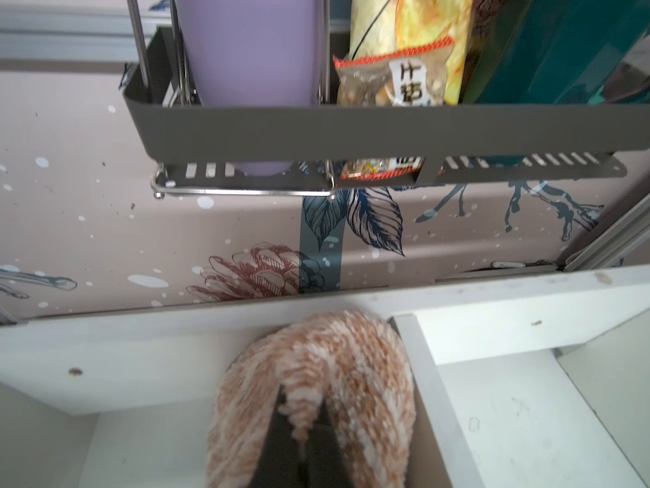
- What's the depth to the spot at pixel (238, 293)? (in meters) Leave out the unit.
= 0.545
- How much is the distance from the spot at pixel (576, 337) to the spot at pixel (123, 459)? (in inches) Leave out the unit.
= 12.5
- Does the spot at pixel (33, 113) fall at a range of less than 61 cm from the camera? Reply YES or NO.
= YES
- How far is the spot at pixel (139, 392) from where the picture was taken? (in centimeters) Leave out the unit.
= 14.4
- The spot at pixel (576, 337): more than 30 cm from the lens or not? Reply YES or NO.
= NO
